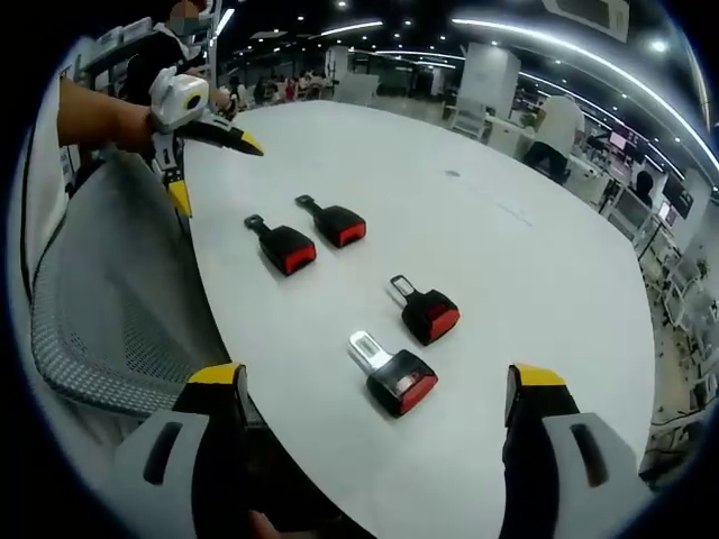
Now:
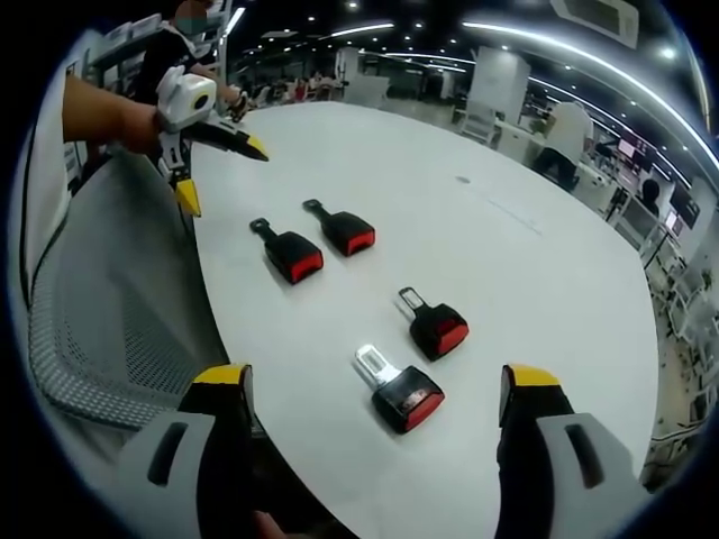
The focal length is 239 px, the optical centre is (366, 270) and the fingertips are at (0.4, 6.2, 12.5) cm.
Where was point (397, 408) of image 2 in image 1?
[391, 390]
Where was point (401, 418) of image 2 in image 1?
[396, 401]
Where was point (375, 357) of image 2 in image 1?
[369, 343]
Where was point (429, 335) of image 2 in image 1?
[421, 320]
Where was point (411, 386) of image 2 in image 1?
[405, 369]
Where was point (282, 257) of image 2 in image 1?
[276, 251]
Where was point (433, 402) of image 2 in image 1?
[426, 384]
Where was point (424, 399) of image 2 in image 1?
[417, 381]
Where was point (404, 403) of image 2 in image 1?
[398, 385]
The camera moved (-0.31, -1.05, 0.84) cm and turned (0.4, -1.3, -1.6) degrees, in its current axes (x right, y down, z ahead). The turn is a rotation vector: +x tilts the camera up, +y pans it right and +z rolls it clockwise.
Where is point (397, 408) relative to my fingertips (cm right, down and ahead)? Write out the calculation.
In image 1: (391, 390)
Lens distortion: too large to triangulate
Depth: about 17.1 cm
Right of the camera: about 2.5 cm
Down from the camera: about 11.3 cm
From the fingertips = (right, down, depth) - fingertips = (2.5, 11.3, 17.1) - (0.4, 6.2, 12.5) = (2.1, 5.1, 4.6) cm
Would the fingertips close on that exact spot? no
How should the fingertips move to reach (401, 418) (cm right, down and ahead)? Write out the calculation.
In image 1: (396, 401)
Lens distortion: too large to triangulate
Depth: about 16.8 cm
Right of the camera: about 2.9 cm
Down from the camera: about 12.2 cm
From the fingertips = (right, down, depth) - fingertips = (2.9, 12.2, 16.8) - (0.4, 6.2, 12.5) = (2.5, 6.0, 4.3) cm
Would the fingertips close on that exact spot? no
